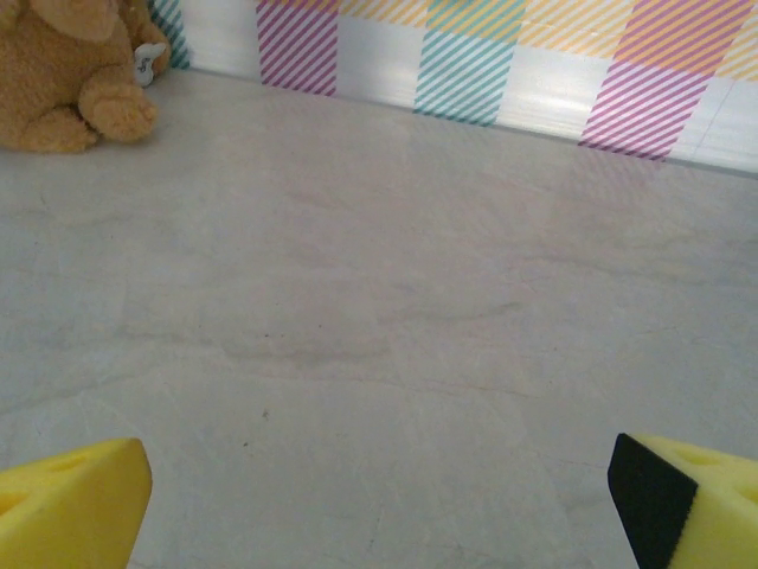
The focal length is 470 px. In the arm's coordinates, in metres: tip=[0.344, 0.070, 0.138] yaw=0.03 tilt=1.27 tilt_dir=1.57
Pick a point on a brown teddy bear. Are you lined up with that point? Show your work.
Brown teddy bear: at (69, 89)
Spot straight below the gripper: below the image
Gap right in the image ≈ -0.243 m
Gap up in the image ≈ 0.339 m
Image right, in the arm's axes = (cos(yaw), sin(yaw)) = (cos(0.03), sin(0.03)) = (1.000, 0.030)
Image up, in the arm's axes = (-sin(yaw), cos(yaw)) = (-0.030, 1.000)
Move = gap right × image right + gap up × image up = -0.243 × (1.000, 0.030) + 0.339 × (-0.030, 1.000) = (-0.253, 0.332) m
Target = tip + move = (0.344, 0.070) + (-0.253, 0.332) = (0.091, 0.402) m
Length of the move = √((-0.253)² + 0.332²) = 0.417 m
Lined up (within 0.02 m)? 0.417 ≥ 0.02, so no
